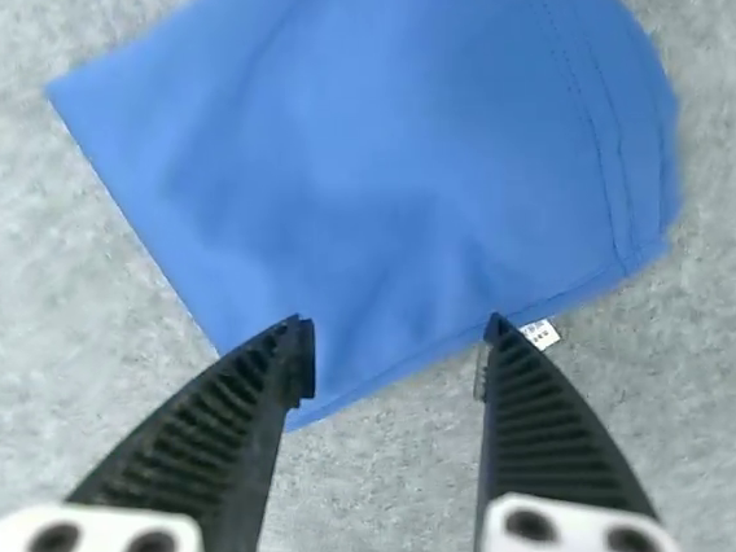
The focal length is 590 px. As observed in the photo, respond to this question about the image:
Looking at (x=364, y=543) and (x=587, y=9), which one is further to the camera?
(x=364, y=543)

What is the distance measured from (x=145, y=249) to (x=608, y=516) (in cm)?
16.9

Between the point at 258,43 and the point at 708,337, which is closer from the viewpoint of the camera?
the point at 258,43

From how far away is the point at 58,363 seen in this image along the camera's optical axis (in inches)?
9.05

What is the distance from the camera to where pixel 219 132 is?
0.184 metres

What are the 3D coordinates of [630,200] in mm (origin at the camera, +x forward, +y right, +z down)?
(190, 84, -24)

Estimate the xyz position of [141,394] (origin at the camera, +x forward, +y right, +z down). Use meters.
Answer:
(0.235, -0.090, 0.047)

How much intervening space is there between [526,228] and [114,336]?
0.520 feet

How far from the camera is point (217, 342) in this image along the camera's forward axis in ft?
0.687

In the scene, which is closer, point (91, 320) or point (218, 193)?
point (218, 193)

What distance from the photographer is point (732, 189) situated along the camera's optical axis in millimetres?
218

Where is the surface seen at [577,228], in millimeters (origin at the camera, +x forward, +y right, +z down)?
(193, 68, -15)

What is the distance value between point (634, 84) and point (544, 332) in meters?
0.085

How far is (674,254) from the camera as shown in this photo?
0.224 metres

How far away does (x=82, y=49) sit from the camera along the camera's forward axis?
7.71 inches

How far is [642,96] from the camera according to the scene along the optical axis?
17.6 cm

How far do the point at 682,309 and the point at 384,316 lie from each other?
120 mm

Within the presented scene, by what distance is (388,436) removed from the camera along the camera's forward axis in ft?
0.801

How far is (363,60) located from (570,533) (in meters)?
0.142

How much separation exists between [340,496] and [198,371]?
8.0cm

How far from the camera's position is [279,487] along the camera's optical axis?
0.818 ft

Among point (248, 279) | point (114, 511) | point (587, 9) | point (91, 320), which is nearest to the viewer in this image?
point (114, 511)

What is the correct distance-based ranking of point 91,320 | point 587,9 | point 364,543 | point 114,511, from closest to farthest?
point 114,511 → point 587,9 → point 91,320 → point 364,543
